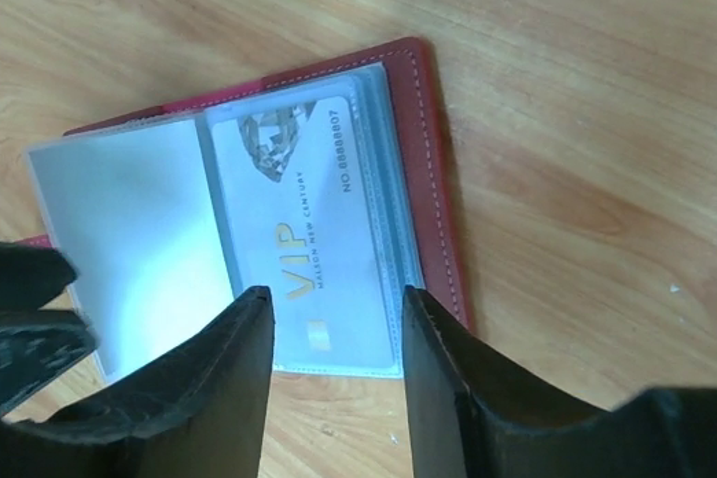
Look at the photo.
Q1. What is the real-world size of the pale credit card at (300, 242) at its longest? Reply in plain English.
A1. In real life, the pale credit card at (300, 242) is about 84mm long.

Q2. For the log: distance between the pale credit card at (300, 242) and the red cover at (404, 54)? Reply in plain English.
A2. From the pale credit card at (300, 242) to the red cover at (404, 54) it is 67mm.

